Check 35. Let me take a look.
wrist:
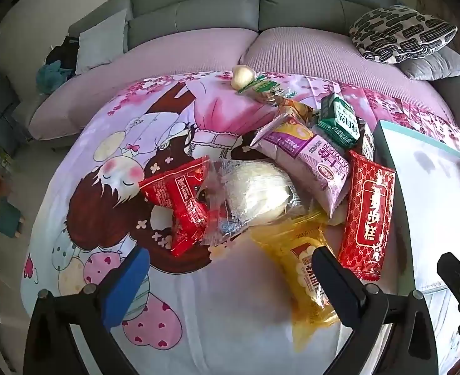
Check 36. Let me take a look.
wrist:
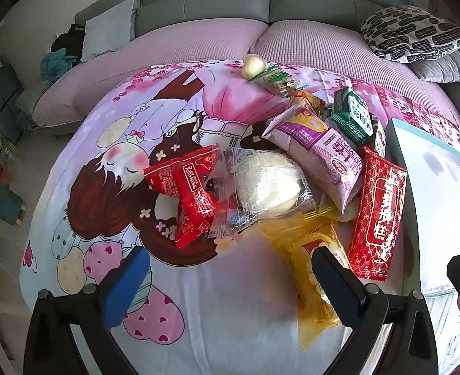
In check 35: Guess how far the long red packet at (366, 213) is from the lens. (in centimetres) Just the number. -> 14.2
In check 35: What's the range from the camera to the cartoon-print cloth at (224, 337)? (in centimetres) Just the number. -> 13.2
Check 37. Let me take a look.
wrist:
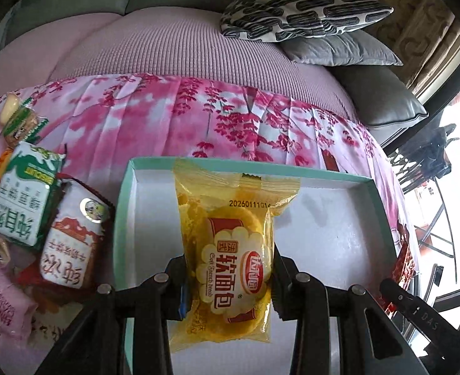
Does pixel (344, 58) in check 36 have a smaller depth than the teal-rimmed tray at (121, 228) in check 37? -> No
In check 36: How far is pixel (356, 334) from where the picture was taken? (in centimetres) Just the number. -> 4.2
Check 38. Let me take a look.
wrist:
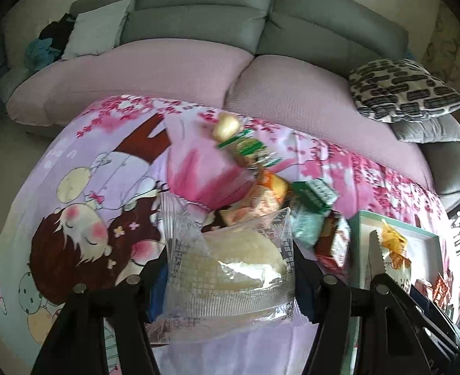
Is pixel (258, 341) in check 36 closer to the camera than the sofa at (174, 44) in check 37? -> Yes
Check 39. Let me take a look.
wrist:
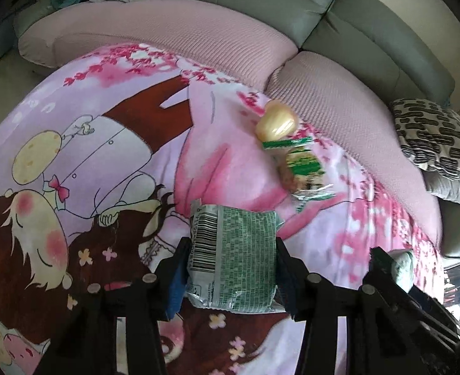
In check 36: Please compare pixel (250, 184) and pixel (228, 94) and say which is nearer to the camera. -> pixel (250, 184)
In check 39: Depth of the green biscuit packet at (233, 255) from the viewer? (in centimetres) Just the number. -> 10.0
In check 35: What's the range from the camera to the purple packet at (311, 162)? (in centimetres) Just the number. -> 15.3
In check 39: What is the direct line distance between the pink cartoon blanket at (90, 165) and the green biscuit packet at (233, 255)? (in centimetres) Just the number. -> 13.5
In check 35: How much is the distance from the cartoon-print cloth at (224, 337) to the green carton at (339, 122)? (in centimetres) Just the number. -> 23.6
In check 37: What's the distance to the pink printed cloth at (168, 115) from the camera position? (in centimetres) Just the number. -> 18.9
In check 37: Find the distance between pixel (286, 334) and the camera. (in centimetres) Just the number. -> 12.2
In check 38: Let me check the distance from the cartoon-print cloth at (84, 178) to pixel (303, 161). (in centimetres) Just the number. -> 34.9
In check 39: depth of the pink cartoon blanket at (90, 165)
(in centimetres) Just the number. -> 12.9
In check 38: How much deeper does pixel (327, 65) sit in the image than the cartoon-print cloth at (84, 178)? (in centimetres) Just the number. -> 43.8
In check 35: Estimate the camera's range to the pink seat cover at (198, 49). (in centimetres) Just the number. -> 51.8
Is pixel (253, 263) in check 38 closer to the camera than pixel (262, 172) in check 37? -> Yes
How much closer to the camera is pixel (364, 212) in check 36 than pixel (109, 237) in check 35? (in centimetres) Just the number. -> 5.6
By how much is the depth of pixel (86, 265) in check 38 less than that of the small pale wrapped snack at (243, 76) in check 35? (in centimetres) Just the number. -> 13.0
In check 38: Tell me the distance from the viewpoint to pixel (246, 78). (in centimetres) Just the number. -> 49.9
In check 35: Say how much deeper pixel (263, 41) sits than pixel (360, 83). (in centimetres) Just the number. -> 17.2
